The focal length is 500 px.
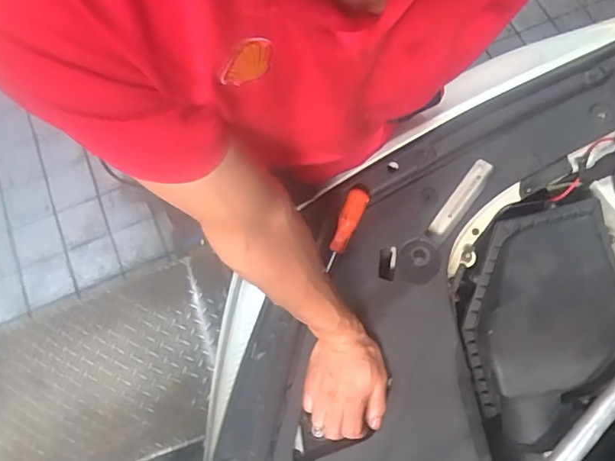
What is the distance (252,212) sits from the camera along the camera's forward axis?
44.6 cm

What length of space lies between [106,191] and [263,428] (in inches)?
52.63

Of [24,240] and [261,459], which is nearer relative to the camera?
[261,459]

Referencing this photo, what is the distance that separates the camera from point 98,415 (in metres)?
1.467

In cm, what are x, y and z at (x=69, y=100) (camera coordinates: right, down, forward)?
(-12.8, -7.0, 28.1)

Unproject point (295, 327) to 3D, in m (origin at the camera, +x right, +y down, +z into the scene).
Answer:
(-0.017, 0.139, 0.723)

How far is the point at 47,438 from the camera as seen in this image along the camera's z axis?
1.471m

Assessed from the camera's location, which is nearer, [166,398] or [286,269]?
[286,269]

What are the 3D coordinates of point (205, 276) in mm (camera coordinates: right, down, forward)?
(-298, 136, 1503)

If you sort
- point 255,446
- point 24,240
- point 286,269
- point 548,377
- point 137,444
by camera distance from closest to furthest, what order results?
1. point 286,269
2. point 548,377
3. point 255,446
4. point 137,444
5. point 24,240

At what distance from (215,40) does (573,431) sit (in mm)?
623

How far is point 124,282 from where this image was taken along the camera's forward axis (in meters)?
1.611

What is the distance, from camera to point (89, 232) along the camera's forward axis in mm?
1759

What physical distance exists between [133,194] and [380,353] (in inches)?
52.84

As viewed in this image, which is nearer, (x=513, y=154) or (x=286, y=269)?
(x=286, y=269)

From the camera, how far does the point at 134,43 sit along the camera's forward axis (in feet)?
0.844

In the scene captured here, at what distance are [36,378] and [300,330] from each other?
1173 mm

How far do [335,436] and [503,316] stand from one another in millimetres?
271

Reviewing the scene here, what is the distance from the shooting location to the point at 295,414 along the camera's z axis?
0.693 metres

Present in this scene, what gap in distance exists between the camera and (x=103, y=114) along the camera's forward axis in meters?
0.292

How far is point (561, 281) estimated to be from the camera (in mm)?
636

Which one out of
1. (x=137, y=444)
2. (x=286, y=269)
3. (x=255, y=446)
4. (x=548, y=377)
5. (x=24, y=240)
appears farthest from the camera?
(x=24, y=240)

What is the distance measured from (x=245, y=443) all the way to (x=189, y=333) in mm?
799
